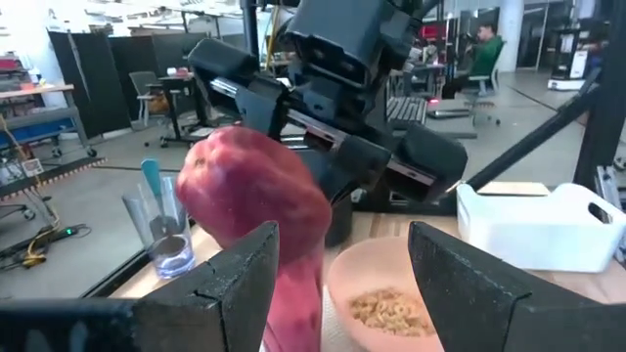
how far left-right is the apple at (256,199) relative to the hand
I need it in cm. 3.6 centimeters to the left
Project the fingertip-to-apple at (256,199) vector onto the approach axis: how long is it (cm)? Around 3.1 centimeters
